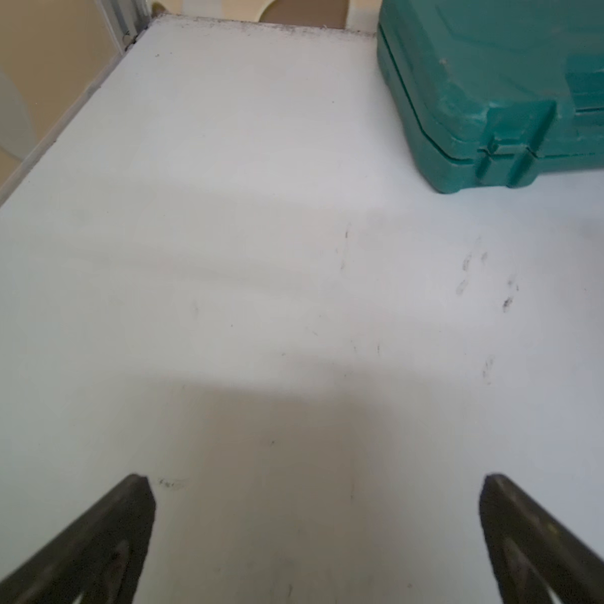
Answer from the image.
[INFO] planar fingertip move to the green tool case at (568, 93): 13.2 centimeters to the right and 10.0 centimeters up
